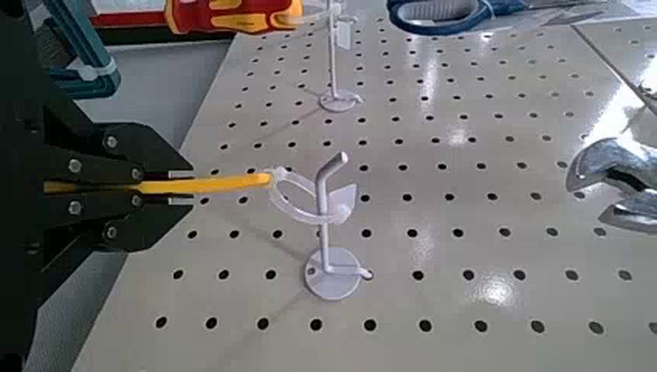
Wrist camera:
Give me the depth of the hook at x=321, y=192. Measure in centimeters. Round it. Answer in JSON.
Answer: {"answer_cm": 13}
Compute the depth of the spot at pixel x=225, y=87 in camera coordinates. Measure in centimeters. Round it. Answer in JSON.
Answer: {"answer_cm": 34}
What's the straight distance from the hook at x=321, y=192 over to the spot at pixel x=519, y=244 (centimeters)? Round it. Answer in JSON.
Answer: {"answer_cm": 14}
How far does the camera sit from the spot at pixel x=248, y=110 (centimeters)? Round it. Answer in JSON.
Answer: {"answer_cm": 31}
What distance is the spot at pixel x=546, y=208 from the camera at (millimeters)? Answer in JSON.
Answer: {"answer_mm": 219}
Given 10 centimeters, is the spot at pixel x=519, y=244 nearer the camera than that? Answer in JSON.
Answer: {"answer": false}
